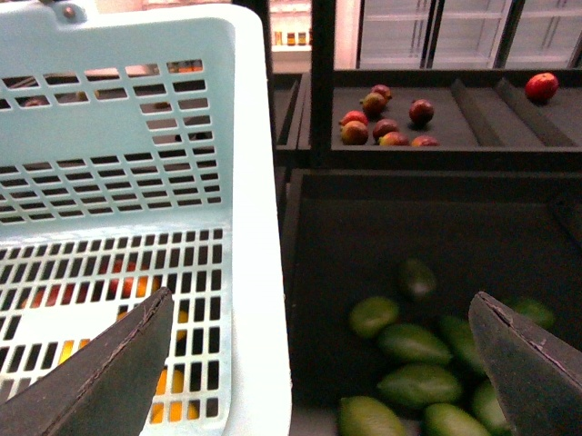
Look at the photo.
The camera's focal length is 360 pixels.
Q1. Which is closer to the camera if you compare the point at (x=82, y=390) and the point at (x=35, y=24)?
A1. the point at (x=82, y=390)

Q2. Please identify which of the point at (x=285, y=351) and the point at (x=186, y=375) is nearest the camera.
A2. the point at (x=285, y=351)

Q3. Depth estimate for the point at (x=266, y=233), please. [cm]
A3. 14.4 centimetres

